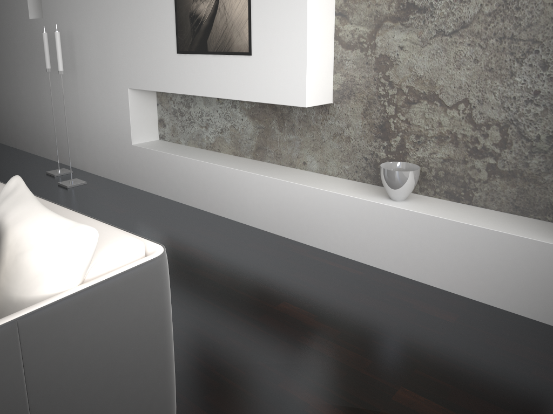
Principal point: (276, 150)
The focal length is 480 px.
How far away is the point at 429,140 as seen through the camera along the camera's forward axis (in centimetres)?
266

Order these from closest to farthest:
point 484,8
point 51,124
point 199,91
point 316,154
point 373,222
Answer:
point 484,8, point 373,222, point 316,154, point 199,91, point 51,124

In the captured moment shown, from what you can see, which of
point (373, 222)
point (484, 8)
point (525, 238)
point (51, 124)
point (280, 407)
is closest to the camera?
point (280, 407)

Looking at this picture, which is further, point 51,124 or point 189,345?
point 51,124

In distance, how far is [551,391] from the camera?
1.75 metres

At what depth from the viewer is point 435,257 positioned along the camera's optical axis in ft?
8.06

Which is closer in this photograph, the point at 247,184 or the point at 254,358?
the point at 254,358

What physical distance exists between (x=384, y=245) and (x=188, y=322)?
44.8 inches

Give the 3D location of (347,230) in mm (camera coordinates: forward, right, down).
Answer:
(2785, 416, 472)

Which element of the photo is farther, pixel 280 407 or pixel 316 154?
pixel 316 154

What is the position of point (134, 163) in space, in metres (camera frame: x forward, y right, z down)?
(4.12, -1.23, 0.11)

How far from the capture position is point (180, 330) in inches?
83.1

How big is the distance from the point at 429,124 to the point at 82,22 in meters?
3.22

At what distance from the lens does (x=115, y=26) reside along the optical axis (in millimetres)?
3954

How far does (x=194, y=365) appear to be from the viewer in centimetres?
189

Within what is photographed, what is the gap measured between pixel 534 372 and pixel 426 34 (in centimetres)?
167

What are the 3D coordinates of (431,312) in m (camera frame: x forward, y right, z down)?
(2.25, 0.73, 0.77)

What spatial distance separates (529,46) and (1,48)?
18.0 ft

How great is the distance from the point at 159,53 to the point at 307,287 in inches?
84.4

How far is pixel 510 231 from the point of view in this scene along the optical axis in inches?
87.5

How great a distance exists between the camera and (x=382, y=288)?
2.47 metres

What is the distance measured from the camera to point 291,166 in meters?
3.34

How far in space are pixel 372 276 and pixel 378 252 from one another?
0.15 metres
